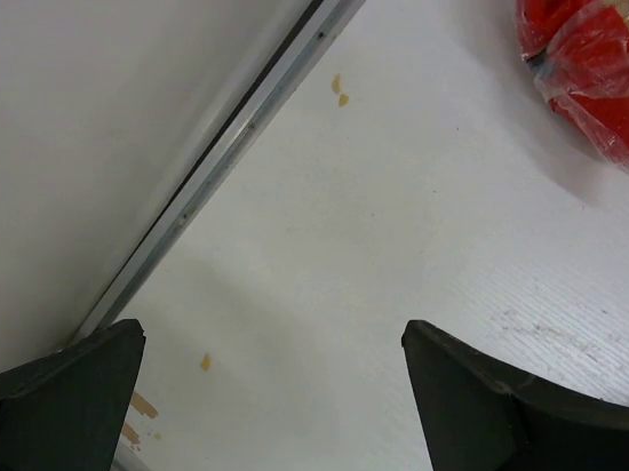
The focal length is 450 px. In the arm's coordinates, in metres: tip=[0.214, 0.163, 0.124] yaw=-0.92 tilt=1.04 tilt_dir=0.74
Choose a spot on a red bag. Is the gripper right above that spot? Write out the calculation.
Red bag: at (589, 50)
Going straight down, the gripper lands at: (316, 336)
Offset right in the image ≈ 0.137 m
Offset up in the image ≈ 0.132 m
Image right, in the arm's axes = (cos(yaw), sin(yaw)) = (cos(-0.92), sin(-0.92)) = (0.606, -0.796)
Image up, in the arm's axes = (-sin(yaw), cos(yaw)) = (0.796, 0.606)
Move = offset right × image right + offset up × image up = 0.137 × (0.606, -0.796) + 0.132 × (0.796, 0.606) = (0.188, -0.029) m
New position = tip + move = (0.214, 0.163) + (0.188, -0.029) = (0.402, 0.134) m
Distance to move = √(0.188² + (-0.029)²) = 0.190 m
Lined up (within 0.02 m)? 0.190 ≥ 0.02, so no
